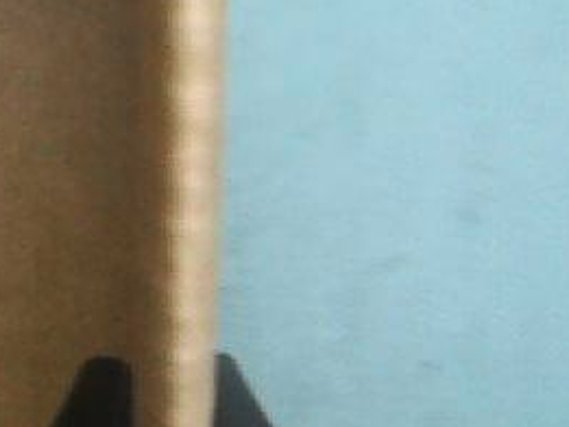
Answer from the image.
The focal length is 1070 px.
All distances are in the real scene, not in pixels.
The straight-line distance between the spot at (491,11) and the spot at (419,314) is 8 centimetres.
The spot at (491,11) and the spot at (153,351) differ in depth, and the closer of them is the spot at (153,351).
In this photo, of the spot at (419,314) and the spot at (73,421), the one closer to the camera is the spot at (73,421).
Straight-line distance, the spot at (515,140) to the spot at (153,351): 22 centimetres.
